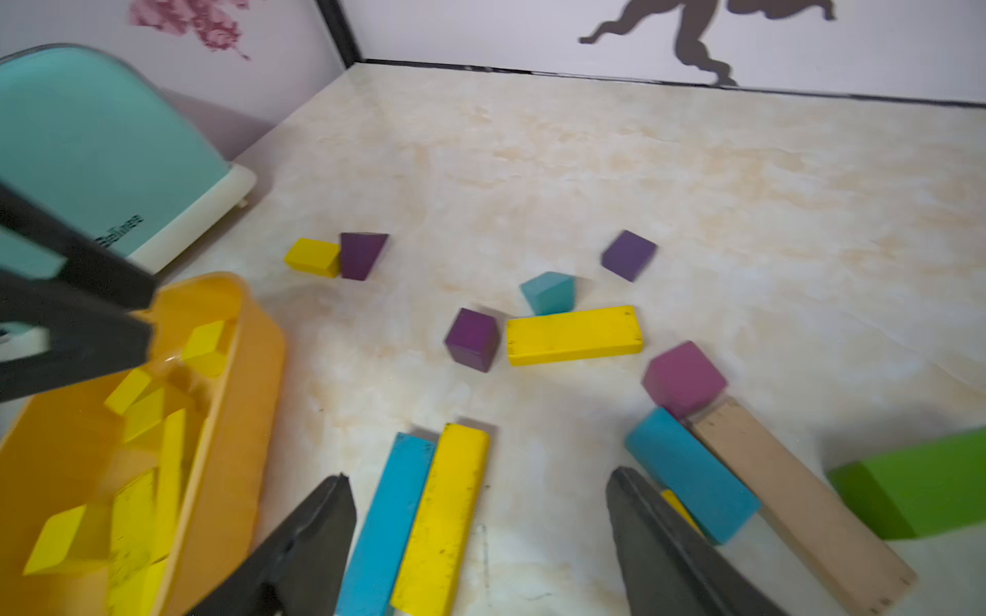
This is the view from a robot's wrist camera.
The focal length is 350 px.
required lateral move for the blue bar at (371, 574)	left
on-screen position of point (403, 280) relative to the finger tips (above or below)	above
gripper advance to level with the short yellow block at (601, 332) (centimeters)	14
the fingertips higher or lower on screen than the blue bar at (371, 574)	higher
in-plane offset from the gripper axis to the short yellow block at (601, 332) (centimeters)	8 to the right / 4 down
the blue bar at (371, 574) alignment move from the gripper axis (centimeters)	6 to the left / 12 down
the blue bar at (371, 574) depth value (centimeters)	19
